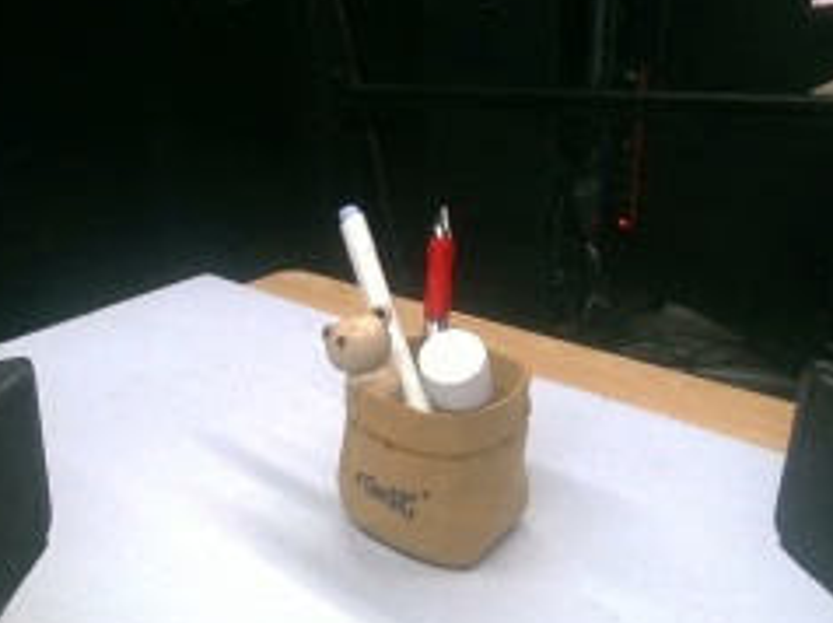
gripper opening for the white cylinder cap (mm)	24
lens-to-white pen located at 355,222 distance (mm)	363
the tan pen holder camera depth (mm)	303
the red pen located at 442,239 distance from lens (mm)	352
